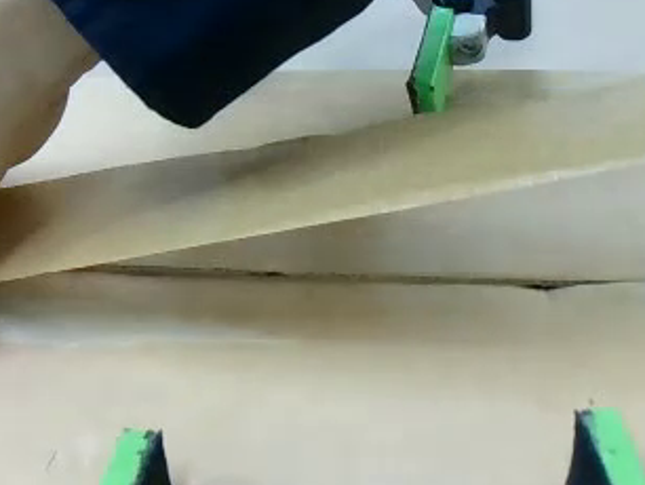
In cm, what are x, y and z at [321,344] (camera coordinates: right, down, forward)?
(0.0, 2.6, 19.2)

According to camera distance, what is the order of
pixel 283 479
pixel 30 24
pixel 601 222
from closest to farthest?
pixel 283 479 < pixel 30 24 < pixel 601 222

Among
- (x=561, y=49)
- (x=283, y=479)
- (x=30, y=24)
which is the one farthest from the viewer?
(x=561, y=49)

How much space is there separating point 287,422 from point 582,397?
67mm

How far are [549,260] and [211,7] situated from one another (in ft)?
0.374

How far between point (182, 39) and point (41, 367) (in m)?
0.095

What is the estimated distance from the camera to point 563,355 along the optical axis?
18.0cm

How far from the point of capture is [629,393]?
0.511ft

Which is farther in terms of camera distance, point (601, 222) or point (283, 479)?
point (601, 222)

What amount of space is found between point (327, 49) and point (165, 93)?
1.209ft

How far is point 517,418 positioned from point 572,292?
0.169ft

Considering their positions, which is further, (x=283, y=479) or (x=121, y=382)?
(x=121, y=382)

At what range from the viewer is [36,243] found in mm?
217

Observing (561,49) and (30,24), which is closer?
(30,24)

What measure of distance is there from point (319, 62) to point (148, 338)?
0.363 metres

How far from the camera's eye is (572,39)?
0.531m

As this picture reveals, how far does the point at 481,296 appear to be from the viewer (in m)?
0.199

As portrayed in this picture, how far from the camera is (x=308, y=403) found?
176 mm

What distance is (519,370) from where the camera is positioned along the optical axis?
0.581ft

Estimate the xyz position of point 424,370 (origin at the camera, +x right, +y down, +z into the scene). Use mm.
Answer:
(25, 31, 181)

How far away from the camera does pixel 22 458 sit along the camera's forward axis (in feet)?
0.526

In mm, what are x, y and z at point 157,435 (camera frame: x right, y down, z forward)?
(-31, 37, 140)

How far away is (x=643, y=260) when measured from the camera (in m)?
0.204
